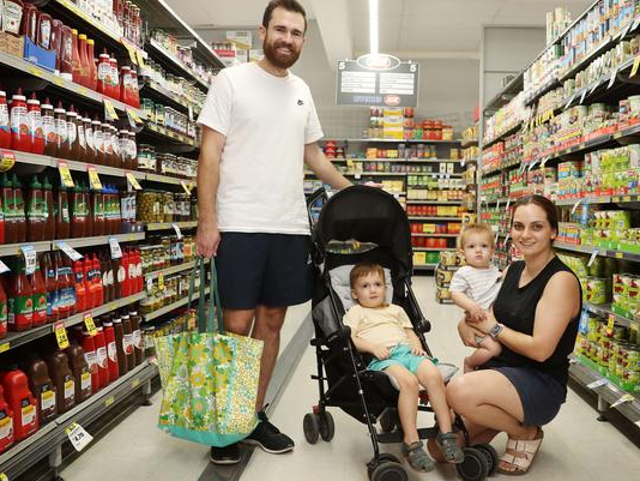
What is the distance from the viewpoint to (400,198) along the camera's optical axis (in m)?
11.7

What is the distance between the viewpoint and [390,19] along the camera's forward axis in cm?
1036

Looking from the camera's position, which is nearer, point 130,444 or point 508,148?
point 130,444

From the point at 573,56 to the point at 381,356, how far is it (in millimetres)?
3133

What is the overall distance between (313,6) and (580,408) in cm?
695

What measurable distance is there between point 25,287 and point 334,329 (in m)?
1.32

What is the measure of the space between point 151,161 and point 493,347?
243 centimetres

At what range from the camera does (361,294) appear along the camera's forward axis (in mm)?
2801

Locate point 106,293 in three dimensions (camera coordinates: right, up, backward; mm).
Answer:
(-1130, -279, -3077)

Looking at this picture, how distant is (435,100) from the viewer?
42.2 feet

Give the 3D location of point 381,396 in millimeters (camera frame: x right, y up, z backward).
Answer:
(264, -667, -2511)

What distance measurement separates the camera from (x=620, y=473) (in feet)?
8.57

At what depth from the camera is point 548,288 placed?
2.38 metres

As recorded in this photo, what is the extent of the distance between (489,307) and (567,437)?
759 millimetres

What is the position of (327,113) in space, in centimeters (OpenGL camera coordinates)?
(17, 279, -1292)

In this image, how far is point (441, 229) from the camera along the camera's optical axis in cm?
1193

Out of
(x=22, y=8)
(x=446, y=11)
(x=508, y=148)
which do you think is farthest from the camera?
(x=446, y=11)

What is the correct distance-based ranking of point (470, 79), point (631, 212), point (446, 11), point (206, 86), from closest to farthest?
1. point (631, 212)
2. point (206, 86)
3. point (446, 11)
4. point (470, 79)

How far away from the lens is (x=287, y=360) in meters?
4.41

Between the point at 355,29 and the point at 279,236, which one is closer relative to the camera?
the point at 279,236

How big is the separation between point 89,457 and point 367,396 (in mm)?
1305

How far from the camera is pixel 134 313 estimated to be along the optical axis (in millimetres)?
3406

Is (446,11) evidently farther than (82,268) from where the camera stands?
Yes
